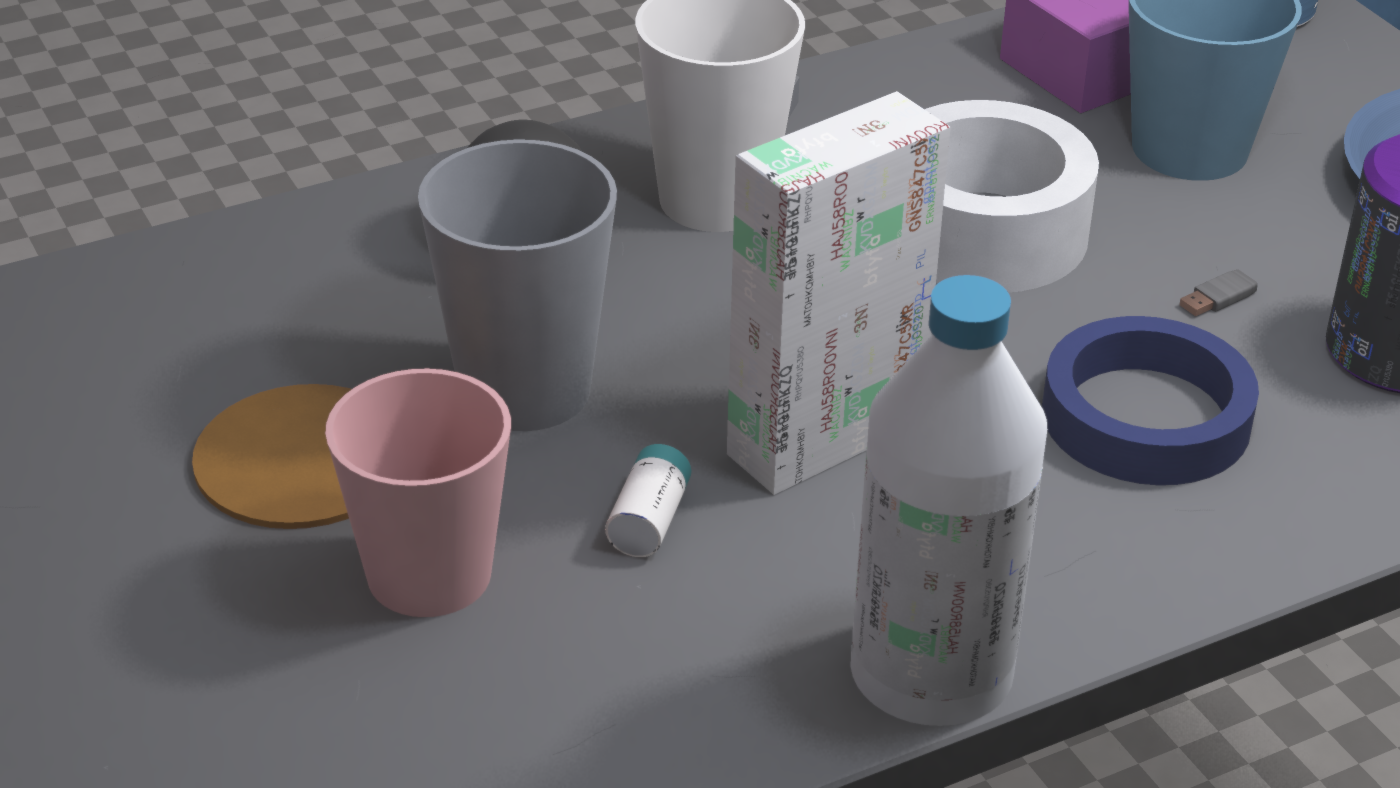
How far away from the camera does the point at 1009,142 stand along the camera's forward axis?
4.259 feet

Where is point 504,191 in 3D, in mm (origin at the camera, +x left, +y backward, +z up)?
(93, -1154, 96)

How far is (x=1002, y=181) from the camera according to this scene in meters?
1.31

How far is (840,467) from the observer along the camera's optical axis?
3.733 ft

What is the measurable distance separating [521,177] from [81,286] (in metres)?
0.25

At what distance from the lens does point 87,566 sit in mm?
1077

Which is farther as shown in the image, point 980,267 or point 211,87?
point 211,87

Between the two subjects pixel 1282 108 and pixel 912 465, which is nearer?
pixel 912 465

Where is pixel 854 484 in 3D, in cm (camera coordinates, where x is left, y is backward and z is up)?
(-7.2, -112.9, -4.2)

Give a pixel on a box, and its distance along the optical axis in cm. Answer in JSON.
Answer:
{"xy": [829, 282], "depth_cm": 106.4}

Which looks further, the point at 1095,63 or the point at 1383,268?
the point at 1095,63

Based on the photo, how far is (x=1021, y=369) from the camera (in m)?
1.20

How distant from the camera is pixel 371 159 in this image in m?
2.67

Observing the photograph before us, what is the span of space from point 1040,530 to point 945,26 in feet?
1.49

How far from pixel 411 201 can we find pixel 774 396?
12.07 inches

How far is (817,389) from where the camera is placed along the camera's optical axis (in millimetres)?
1099

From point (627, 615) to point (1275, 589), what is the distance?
0.29 metres

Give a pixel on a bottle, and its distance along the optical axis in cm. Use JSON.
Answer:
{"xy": [948, 516], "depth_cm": 93.7}

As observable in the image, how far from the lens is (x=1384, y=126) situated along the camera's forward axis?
1350 mm
